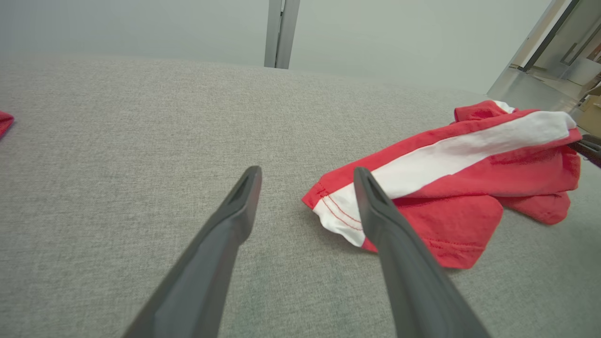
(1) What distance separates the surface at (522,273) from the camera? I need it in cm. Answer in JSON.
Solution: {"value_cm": 18.5}
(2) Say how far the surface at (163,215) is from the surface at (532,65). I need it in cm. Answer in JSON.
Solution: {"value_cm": 473.7}
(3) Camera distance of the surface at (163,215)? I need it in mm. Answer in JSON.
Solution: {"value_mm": 152}
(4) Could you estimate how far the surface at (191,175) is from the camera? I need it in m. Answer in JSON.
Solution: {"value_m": 0.178}
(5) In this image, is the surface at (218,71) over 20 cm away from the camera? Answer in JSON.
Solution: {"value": true}
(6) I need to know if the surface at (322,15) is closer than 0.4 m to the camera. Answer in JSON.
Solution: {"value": false}
